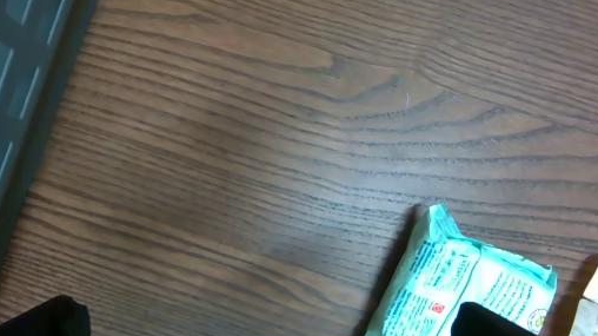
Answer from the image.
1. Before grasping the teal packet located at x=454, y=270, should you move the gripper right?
yes
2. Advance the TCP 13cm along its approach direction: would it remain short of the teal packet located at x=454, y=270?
no
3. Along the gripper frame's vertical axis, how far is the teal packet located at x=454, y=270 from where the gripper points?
down by 4.6cm
